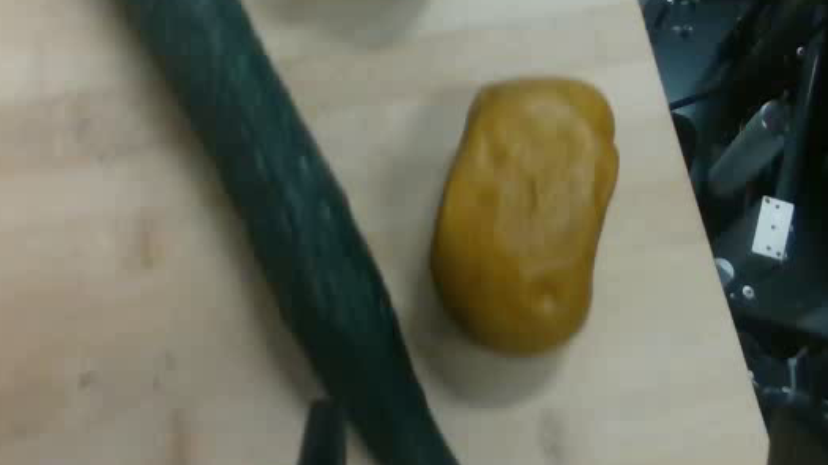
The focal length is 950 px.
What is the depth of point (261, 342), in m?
0.329
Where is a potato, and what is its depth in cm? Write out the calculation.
Pixel: (530, 185)
Opposite edges: (495, 349), (552, 79)
Apparent size = √((552 − 495)² + (349 − 79)²) = 276 px
Actual size ≈ 8.9 cm
Depth = focal length × actual size ÷ apparent size = 950 × 8.9 ÷ 276 = 30.6 cm
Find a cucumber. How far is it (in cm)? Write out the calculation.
Pixel: (180, 0)
Opposite edges: (247, 230), (336, 182)
Apparent size = √((336 − 247)² + (230 − 182)²) = 101 px
Actual size ≈ 3.3 cm
Depth = focal length × actual size ÷ apparent size = 950 × 3.3 ÷ 101 = 31.0 cm
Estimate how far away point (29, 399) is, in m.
0.322
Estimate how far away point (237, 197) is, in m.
0.311
